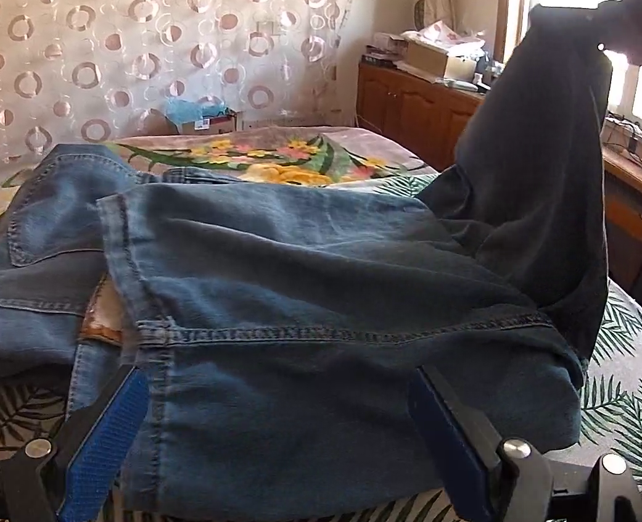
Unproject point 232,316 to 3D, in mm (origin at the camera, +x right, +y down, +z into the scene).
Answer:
(-46, 29, 194)

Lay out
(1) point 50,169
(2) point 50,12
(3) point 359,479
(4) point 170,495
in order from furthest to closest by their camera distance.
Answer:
(2) point 50,12, (1) point 50,169, (3) point 359,479, (4) point 170,495

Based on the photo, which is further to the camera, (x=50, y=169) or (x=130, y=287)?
(x=50, y=169)

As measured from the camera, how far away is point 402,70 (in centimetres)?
174.4

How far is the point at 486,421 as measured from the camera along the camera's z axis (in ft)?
0.268

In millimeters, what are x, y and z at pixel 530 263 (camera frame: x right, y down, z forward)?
(140, 0, 227)

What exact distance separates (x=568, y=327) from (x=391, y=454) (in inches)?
5.51

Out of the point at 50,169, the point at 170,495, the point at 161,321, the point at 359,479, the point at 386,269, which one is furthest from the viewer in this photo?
the point at 50,169

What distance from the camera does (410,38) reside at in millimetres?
1613

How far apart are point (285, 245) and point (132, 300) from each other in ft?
0.320

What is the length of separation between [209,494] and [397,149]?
1342 millimetres

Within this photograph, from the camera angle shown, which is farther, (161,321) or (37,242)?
(37,242)

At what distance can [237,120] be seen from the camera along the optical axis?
6.068ft

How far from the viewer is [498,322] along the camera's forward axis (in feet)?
0.659

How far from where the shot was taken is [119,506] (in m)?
0.141

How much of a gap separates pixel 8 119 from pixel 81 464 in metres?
1.997

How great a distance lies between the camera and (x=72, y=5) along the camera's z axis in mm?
1155

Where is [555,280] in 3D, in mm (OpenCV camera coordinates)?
(153, 11, 213)

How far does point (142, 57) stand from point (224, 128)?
1.805 feet

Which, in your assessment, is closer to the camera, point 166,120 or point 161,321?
point 161,321

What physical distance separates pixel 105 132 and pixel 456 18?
74.99 inches

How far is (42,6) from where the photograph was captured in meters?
1.076

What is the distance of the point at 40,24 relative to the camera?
111.9 centimetres
